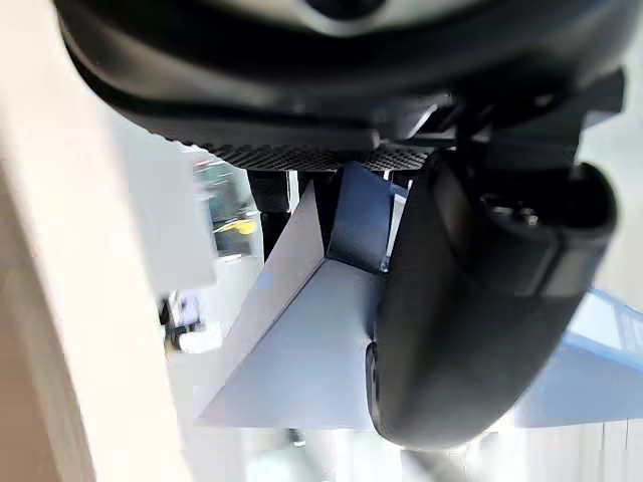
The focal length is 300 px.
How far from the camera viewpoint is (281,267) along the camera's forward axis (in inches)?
4.10

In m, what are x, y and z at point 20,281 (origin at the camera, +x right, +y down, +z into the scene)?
(-0.145, 0.012, 0.137)

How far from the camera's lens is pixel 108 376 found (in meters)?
0.201

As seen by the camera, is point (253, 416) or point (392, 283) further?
point (253, 416)

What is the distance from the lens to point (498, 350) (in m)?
0.052

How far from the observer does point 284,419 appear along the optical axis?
5.53 inches

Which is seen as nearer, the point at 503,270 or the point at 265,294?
the point at 503,270

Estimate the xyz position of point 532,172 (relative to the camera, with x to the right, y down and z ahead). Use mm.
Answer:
(31, -13, 48)

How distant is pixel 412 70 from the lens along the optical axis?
0.043m

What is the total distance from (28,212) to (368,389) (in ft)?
0.642

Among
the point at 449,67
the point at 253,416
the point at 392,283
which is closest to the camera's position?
the point at 449,67

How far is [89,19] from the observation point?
42 mm

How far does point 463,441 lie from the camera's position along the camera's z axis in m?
0.071

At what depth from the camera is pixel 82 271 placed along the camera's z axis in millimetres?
212

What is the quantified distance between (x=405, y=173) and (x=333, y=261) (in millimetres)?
52

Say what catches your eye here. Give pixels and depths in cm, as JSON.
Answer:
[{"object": "folder", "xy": [302, 341], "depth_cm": 10.1}]

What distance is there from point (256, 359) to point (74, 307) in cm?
14.5
